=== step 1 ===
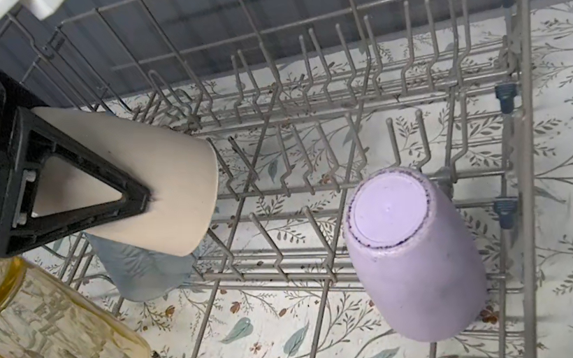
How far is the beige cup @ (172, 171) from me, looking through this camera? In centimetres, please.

29.4

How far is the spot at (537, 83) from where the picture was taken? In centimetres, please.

44.9

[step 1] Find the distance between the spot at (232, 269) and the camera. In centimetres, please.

45.9

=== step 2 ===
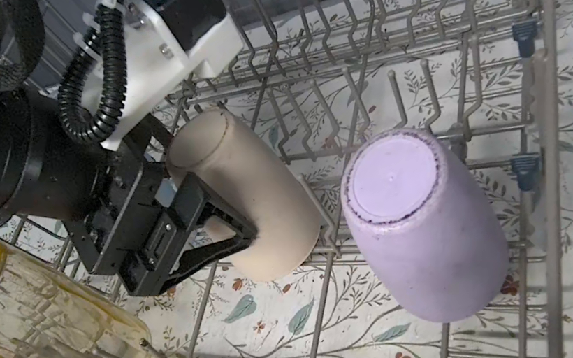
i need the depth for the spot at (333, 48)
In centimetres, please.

52.9

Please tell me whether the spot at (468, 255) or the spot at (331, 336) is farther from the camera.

spot at (331, 336)

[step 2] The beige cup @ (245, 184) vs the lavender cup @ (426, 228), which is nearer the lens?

lavender cup

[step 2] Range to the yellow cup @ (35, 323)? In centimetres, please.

30.7

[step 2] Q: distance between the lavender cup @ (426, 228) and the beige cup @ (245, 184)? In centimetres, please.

13.0

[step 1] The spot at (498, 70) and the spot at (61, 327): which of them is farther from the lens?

spot at (498, 70)

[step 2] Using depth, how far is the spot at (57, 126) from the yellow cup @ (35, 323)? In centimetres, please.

14.3

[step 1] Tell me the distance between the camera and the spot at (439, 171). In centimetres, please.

43.2

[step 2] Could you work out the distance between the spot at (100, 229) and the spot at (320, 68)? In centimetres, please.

33.7

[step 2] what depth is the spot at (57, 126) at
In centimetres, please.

23.6

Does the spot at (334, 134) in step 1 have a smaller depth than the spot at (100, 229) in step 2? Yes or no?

no

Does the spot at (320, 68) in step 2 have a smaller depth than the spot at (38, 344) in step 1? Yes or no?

no

